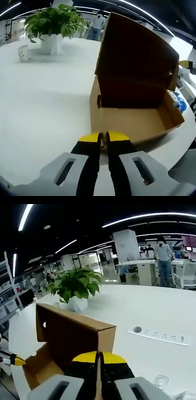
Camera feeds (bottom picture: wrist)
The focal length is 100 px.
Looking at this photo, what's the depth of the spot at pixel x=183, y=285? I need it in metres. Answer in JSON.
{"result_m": 1.34}
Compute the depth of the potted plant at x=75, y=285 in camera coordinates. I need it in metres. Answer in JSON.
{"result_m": 0.61}
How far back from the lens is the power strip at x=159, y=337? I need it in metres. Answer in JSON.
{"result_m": 0.33}
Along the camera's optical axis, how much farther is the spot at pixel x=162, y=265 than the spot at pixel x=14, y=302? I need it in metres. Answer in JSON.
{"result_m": 0.41}
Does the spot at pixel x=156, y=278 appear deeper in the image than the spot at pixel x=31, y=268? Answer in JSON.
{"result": false}
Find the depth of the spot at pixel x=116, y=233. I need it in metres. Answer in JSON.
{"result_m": 4.49}
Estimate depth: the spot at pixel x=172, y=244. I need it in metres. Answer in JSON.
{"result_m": 3.77}
